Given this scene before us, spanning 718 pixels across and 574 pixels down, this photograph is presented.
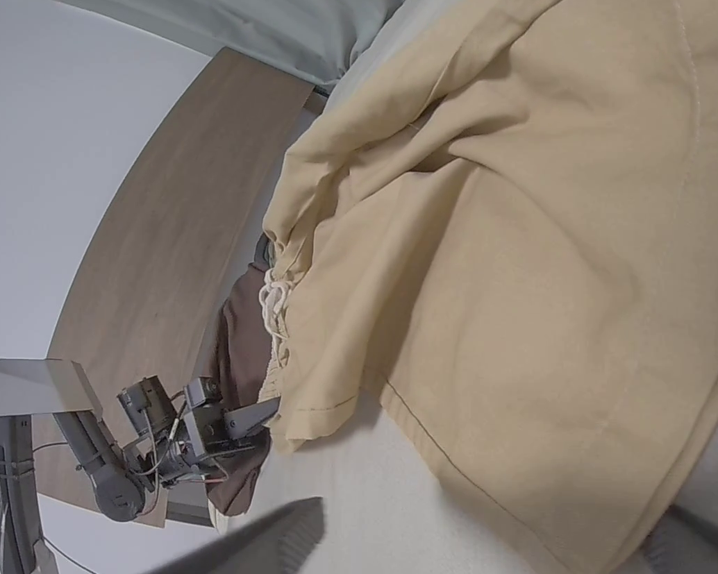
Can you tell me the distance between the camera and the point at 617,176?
89mm

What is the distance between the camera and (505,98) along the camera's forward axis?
144 mm

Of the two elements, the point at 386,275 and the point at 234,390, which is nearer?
the point at 386,275

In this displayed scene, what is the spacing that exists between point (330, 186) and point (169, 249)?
876 mm

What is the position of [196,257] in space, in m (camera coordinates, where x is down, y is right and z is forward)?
(-0.086, -0.461, 1.027)

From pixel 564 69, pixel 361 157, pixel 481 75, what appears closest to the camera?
pixel 564 69

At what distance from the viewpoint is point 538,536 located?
74 mm

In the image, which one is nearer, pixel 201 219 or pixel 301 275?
pixel 301 275

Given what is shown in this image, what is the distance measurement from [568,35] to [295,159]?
0.213 m

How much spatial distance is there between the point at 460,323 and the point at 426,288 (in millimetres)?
36

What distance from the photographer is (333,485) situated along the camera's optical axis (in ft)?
0.672

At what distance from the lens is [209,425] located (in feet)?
1.202

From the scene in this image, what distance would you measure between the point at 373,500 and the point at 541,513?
4.00 inches

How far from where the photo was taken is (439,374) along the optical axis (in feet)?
0.467

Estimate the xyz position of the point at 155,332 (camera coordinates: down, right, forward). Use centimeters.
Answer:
(10.6, -53.9, 92.8)

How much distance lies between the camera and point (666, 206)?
70 mm

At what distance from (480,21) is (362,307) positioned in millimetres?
138

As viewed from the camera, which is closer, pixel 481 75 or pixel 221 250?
pixel 481 75

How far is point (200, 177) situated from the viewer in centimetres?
110.1

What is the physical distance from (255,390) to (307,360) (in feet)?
0.603

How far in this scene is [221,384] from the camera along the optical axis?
49.4 cm

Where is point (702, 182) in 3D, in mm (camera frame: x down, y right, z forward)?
(-29, 82, 61)

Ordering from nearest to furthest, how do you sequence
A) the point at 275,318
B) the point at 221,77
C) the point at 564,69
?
1. the point at 564,69
2. the point at 275,318
3. the point at 221,77
